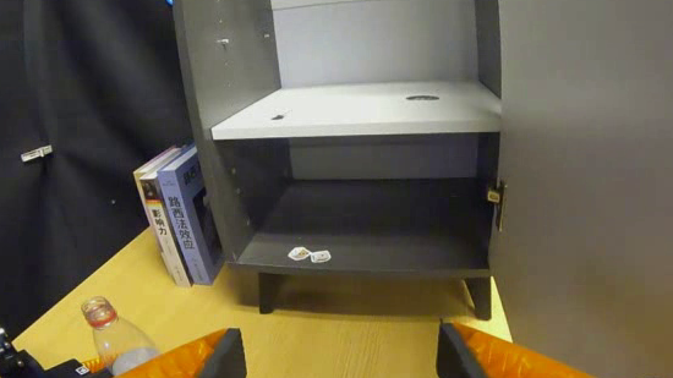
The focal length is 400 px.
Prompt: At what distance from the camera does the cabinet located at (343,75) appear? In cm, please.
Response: 59.7

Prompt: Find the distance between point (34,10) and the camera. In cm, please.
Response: 66.4

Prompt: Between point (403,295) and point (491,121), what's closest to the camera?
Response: point (491,121)

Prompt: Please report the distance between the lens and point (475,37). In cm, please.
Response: 54.0

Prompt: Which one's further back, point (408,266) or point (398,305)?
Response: point (398,305)

